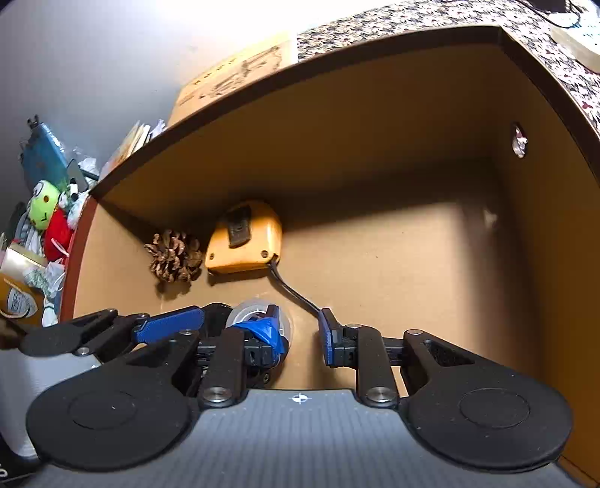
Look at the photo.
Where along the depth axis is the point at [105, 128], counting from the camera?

about 50.5 cm

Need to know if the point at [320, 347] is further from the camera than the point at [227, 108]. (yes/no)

yes

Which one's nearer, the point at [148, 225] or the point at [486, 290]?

the point at [486, 290]

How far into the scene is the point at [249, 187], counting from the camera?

about 20.2 cm

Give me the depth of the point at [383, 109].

about 13.9 cm

